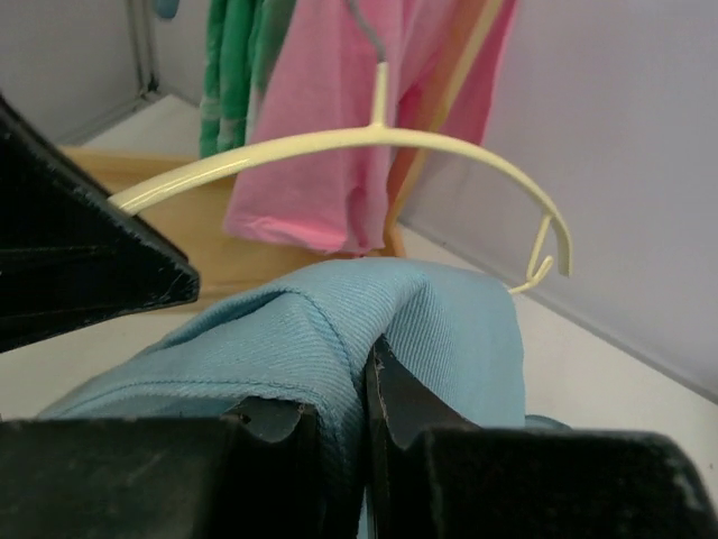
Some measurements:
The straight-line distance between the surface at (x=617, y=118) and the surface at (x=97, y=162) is 688 mm.
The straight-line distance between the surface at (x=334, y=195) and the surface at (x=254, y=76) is 111 mm.
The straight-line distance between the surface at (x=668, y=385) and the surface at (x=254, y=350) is 828 mm.
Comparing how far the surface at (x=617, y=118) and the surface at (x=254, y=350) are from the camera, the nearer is the surface at (x=254, y=350).
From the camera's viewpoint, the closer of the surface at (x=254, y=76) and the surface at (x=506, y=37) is the surface at (x=254, y=76).
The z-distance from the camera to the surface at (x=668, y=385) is 710 mm.
